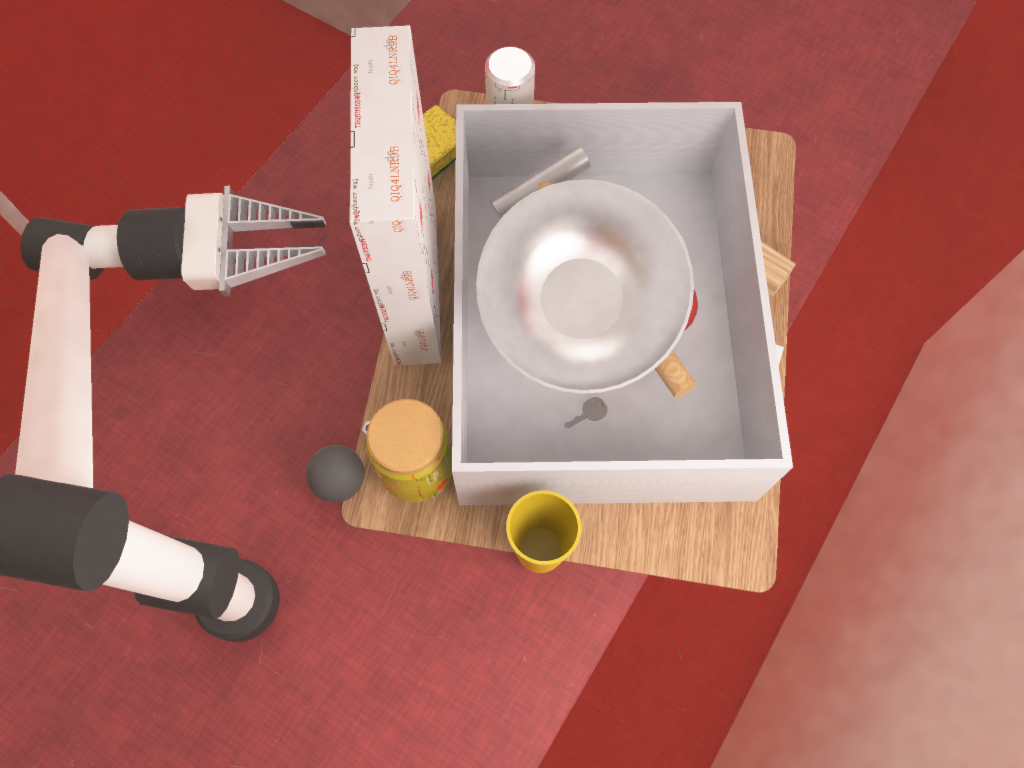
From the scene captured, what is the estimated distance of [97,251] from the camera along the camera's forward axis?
34.75 inches

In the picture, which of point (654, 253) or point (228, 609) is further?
point (654, 253)

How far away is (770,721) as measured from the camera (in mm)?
1283

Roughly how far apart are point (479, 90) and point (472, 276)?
26.5cm

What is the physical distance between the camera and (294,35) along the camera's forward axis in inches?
81.62

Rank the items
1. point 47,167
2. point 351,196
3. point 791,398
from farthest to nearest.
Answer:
point 47,167 > point 791,398 > point 351,196

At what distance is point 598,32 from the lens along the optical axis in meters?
1.105

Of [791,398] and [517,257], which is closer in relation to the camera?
[517,257]

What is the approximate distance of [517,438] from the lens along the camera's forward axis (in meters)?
0.894

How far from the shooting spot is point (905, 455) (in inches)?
55.44

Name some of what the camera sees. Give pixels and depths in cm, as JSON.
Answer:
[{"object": "cup", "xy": [543, 530], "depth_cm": 85.7}, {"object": "box", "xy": [394, 192], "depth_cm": 67.7}]

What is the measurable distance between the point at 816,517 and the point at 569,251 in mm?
1015

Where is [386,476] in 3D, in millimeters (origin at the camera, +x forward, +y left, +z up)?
(794, 115, -85)

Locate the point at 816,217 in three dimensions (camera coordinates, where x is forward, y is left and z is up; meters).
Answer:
(1.002, -0.353, 0.193)

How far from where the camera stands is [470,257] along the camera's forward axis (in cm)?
97.4

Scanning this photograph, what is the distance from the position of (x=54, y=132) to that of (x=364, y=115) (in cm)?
159.9

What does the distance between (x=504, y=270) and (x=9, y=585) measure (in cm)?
57.0

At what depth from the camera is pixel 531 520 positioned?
2.726ft
